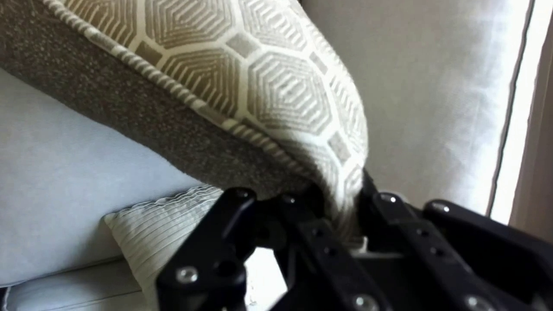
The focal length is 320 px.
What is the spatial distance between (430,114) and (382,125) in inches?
3.40

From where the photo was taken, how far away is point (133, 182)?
60.3cm

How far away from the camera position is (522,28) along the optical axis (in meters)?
0.501

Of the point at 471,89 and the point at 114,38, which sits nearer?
the point at 114,38

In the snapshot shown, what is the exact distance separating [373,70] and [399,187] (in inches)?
9.14

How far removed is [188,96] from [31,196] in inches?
21.47

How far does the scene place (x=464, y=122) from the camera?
541 mm

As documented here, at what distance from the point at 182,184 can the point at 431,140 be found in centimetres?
49.0

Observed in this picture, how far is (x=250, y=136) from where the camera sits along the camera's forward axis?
122 millimetres

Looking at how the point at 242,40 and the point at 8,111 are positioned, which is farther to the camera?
the point at 8,111

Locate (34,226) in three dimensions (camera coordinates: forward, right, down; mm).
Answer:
(525, -405, 118)

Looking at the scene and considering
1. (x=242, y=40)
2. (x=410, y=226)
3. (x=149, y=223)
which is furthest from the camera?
(x=149, y=223)

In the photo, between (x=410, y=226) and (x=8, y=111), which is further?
(x=8, y=111)

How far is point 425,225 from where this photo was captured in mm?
102

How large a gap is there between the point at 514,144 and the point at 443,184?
0.128 metres

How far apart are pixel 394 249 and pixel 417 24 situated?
1.835ft

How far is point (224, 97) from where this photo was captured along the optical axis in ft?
0.399

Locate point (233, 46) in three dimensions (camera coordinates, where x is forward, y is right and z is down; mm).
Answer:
(124, -18, -43)

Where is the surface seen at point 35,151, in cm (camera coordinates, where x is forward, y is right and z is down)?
(51.0, -39.2, -0.7)

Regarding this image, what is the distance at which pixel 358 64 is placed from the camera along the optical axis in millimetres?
632

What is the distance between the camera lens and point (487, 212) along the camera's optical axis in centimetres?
55.9

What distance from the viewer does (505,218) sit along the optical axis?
22.66 inches

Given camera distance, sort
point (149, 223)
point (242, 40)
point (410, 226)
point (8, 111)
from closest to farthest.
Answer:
point (410, 226), point (242, 40), point (8, 111), point (149, 223)
